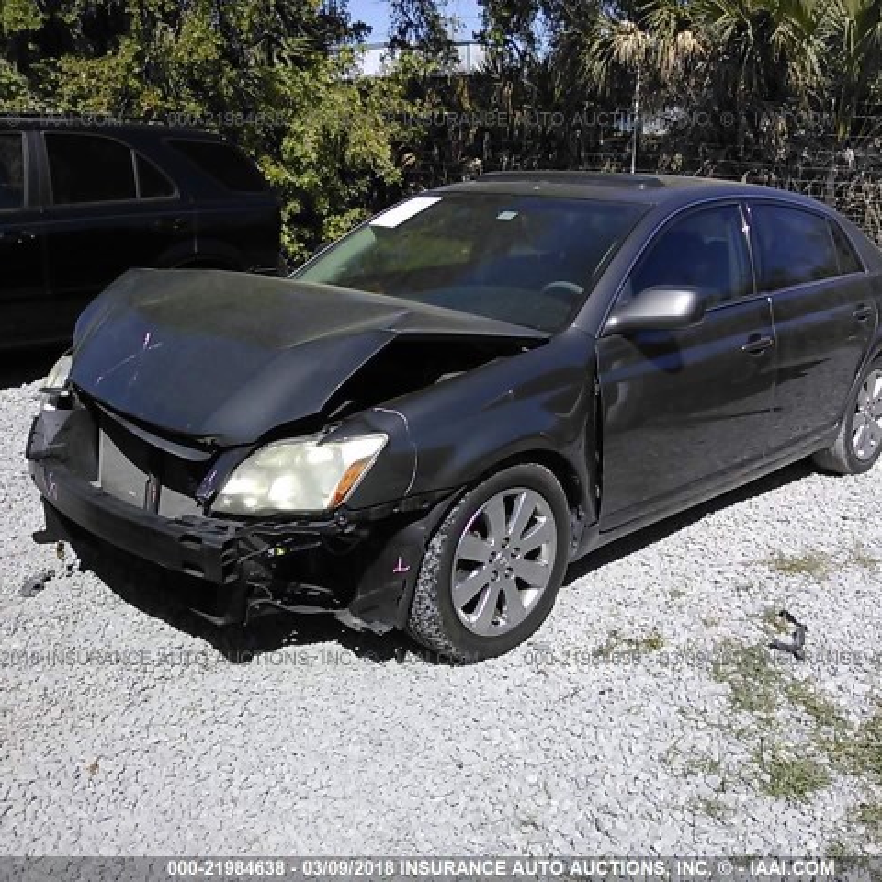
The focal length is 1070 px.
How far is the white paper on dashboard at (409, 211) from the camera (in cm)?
493.0
